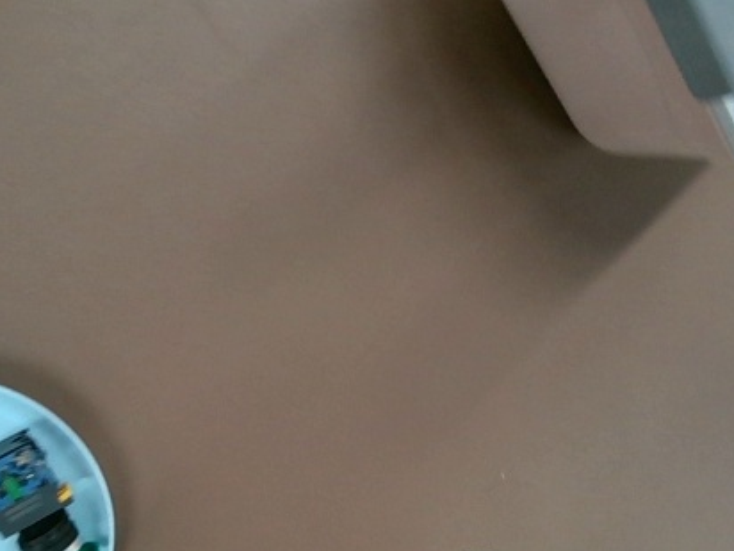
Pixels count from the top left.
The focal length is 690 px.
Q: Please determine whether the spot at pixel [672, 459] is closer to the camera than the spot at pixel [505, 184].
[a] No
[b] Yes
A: [a]
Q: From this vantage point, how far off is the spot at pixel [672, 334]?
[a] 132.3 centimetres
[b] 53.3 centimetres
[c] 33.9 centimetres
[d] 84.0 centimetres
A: [b]
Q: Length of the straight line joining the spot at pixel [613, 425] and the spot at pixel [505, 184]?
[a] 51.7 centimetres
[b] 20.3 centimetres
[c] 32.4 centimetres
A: [b]
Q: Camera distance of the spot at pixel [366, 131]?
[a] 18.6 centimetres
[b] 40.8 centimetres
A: [b]
